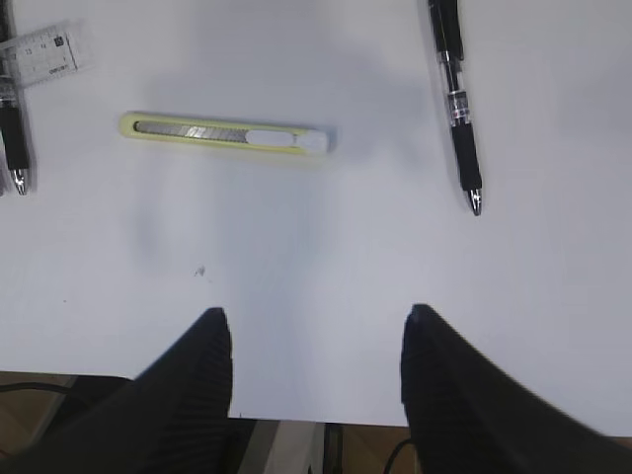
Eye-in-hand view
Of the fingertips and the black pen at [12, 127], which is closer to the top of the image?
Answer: The black pen at [12, 127] is closer to the top edge than the fingertips.
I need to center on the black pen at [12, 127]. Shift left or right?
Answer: The answer is left.
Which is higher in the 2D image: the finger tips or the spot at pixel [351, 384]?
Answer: The finger tips are higher in the 2D image.
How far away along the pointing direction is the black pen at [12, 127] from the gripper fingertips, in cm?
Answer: 20.1 cm along the approach axis.
